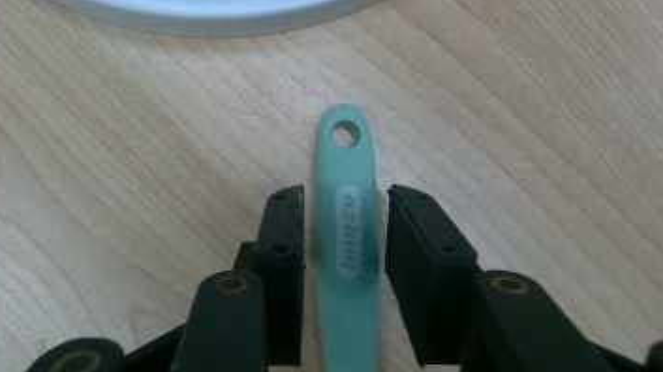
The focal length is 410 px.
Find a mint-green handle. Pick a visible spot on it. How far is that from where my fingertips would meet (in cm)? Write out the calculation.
Where the fingertips would meet: at (345, 217), depth: about 11.2 cm
Mint-green handle: at (348, 218), depth: about 9.5 cm
Forward = object depth - fingertip depth = 9.5 - 11.2 = -1.7 cm
Right of the fingertips: about -0.1 cm
Down from the fingertips: about -0.1 cm
Distance = sqrt(forward^2 + right^2 + down^2) = sqrt((-1.7)^2 + (-0.1)^2 + (-0.1)^2) = 1.7 cm
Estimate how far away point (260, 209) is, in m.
0.116
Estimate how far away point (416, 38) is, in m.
0.119
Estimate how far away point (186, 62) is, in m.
0.115
